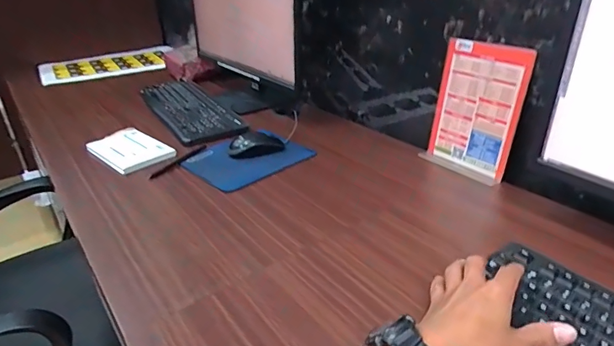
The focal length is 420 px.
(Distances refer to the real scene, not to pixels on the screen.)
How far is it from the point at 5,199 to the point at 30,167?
76.4cm

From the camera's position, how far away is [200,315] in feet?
1.537

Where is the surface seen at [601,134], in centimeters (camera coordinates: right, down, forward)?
(34.6, -4.6, 49.2)

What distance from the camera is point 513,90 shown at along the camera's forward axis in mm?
655

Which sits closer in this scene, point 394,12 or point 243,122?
point 394,12

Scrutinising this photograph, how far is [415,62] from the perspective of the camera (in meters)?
0.810

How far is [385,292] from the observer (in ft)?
1.810

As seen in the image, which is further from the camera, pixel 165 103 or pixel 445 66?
pixel 165 103

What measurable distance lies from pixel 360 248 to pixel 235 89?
2.311ft

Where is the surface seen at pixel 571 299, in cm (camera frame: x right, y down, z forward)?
(27.4, 13.1, 43.3)

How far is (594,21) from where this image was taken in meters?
0.468

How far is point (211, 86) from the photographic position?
4.025 feet

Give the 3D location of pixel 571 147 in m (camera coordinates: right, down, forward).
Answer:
(0.331, -0.031, 0.524)

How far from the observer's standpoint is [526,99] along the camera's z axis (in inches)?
25.55

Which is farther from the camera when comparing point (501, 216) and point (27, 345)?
point (27, 345)

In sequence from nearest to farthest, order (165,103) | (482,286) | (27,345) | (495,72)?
(482,286) → (495,72) → (27,345) → (165,103)

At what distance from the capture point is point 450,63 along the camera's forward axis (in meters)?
0.738

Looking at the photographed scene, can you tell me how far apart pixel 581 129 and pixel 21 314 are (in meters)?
0.888

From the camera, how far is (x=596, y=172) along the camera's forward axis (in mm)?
504

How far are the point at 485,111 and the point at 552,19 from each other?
0.162 metres

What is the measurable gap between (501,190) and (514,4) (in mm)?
292

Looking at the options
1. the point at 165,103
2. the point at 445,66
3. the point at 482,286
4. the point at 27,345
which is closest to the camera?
the point at 482,286

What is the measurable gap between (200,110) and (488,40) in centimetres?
62.9
